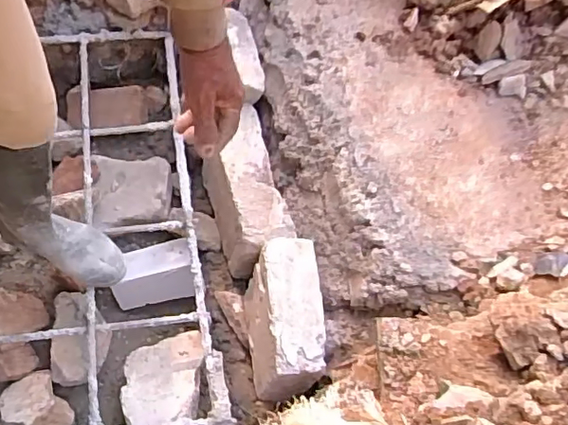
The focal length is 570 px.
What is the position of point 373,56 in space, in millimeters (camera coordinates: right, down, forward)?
(167, -305, 1247)

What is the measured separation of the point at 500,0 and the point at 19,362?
115.0cm

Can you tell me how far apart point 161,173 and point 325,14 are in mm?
486

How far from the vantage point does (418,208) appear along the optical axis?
1.118 meters

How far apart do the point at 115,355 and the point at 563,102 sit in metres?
1.055

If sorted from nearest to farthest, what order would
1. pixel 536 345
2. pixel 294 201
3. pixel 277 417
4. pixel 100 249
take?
pixel 536 345
pixel 277 417
pixel 100 249
pixel 294 201

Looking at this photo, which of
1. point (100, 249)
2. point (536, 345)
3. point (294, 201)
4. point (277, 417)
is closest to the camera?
point (536, 345)

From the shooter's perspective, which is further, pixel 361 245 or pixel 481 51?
pixel 481 51

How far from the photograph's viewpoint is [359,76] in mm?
1223

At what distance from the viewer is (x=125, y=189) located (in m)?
1.326

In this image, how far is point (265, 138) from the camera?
50.00 inches

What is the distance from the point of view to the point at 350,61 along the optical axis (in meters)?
1.225

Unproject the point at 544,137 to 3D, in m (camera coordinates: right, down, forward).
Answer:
(0.501, -0.136, 1.261)

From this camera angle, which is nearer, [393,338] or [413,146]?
[393,338]

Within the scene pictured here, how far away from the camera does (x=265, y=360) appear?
3.558 feet

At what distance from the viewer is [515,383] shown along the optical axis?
850 millimetres

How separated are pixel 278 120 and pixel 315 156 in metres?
0.127

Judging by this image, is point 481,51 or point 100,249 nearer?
point 100,249

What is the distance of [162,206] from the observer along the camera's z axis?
4.382ft

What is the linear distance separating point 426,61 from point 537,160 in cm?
28.7

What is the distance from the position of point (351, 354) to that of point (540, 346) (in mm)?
361

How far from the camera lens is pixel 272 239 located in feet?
3.660

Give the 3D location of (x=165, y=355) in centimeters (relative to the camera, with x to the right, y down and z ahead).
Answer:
(-24.8, 30.0, 113.5)
